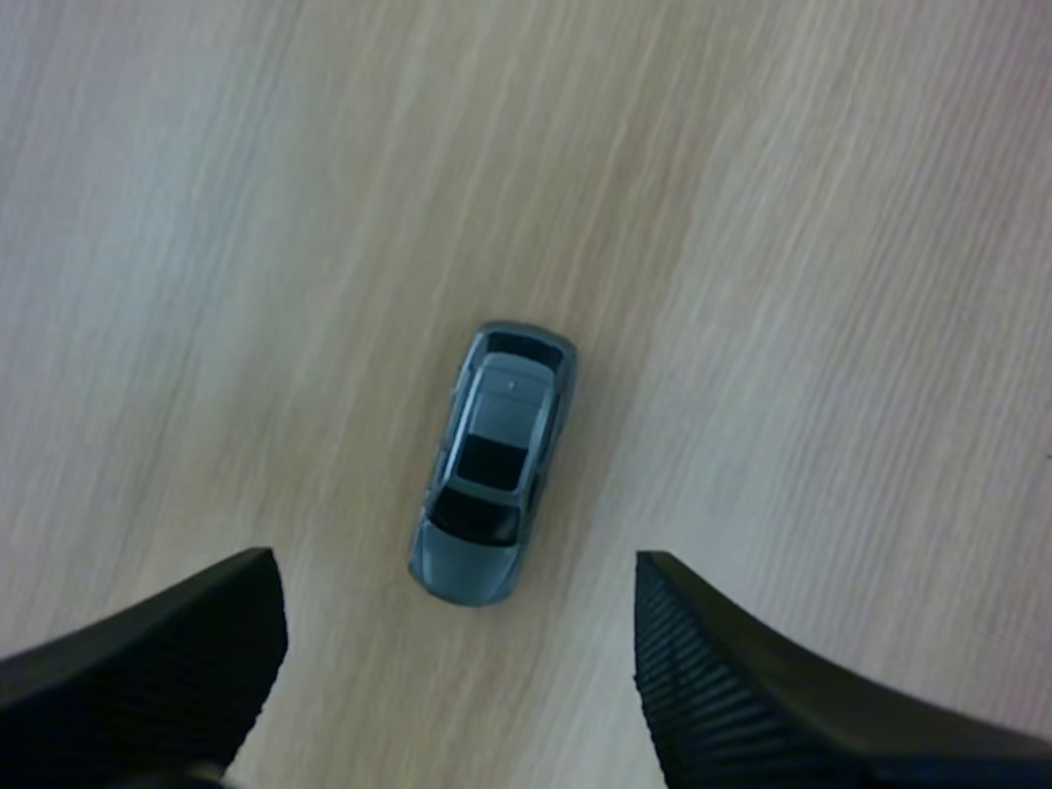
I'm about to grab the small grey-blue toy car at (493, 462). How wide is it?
Maybe 2.4 cm.

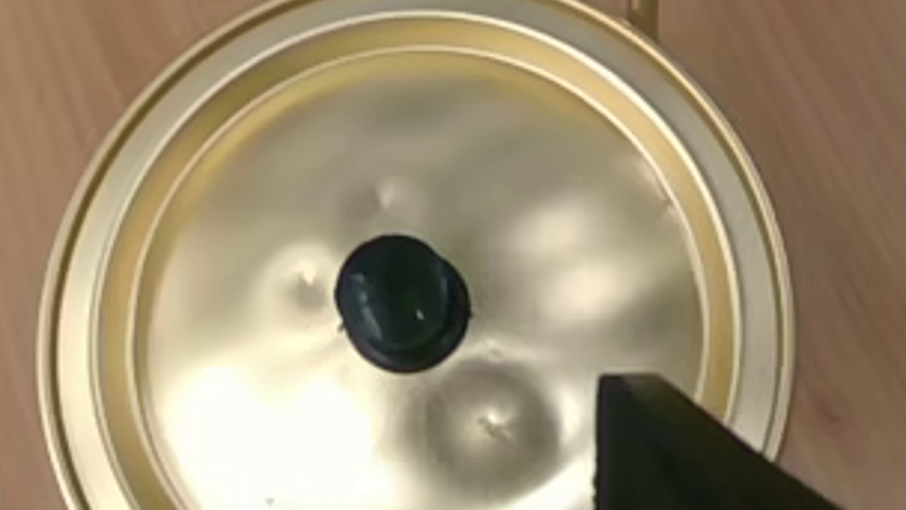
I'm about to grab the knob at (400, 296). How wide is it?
Maybe 3.0 cm.

